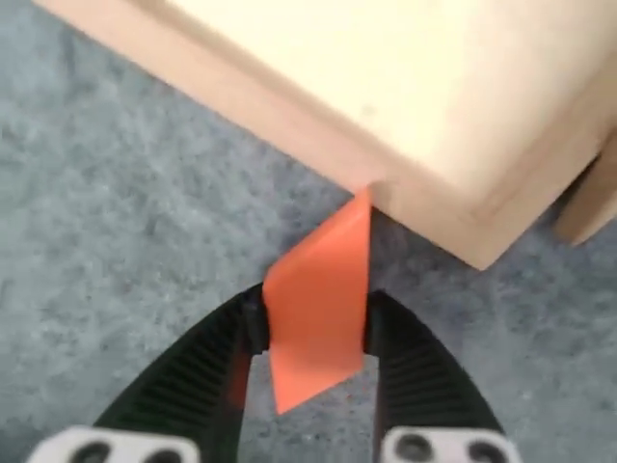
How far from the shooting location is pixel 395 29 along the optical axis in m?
0.09

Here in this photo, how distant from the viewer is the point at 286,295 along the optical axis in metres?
0.11

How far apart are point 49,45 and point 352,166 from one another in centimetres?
7.0

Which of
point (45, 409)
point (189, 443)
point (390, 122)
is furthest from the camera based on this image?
point (45, 409)

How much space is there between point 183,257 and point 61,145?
3.9 centimetres

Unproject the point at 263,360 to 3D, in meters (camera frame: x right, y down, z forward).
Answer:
(-0.016, 0.038, 0.129)

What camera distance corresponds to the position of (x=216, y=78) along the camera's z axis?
0.09 metres

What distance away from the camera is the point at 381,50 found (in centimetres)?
9.1

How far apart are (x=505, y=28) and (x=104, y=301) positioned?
12.1 centimetres

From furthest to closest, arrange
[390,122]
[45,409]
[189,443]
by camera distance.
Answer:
[45,409], [390,122], [189,443]

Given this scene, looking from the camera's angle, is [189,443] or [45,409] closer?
[189,443]

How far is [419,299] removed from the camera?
12.2cm

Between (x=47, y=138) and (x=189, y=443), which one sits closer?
(x=189, y=443)

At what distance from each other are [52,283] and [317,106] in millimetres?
88

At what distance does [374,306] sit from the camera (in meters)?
0.12

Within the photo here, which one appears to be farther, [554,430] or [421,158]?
[554,430]

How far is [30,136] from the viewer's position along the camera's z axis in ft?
0.34

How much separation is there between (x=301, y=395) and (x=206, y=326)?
0.132 ft

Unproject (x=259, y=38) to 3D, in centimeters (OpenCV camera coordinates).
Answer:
(-1.2, -4.0, 9.1)

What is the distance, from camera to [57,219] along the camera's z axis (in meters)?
0.11

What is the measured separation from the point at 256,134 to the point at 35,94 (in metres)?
0.05

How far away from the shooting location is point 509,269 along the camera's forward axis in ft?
0.39

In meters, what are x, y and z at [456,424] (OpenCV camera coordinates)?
(0.025, 0.035, 0.080)
